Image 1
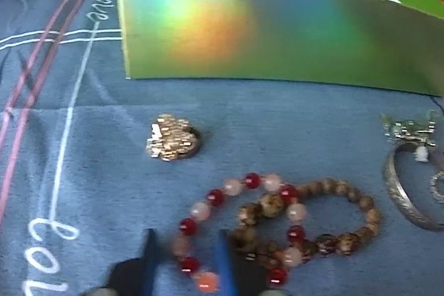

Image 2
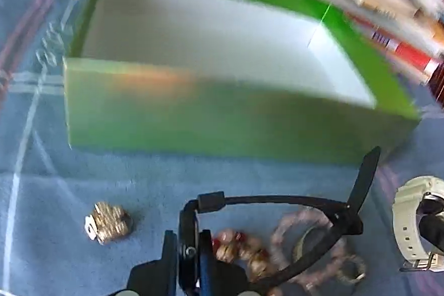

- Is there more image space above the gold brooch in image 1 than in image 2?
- no
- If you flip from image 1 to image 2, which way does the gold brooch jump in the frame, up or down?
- down
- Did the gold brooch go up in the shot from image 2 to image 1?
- yes
